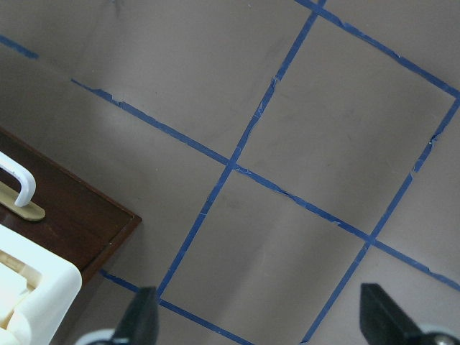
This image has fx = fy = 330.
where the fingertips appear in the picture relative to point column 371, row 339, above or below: above
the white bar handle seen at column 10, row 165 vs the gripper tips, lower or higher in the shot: higher
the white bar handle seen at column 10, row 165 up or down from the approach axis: up
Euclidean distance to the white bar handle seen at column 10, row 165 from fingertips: 278 mm
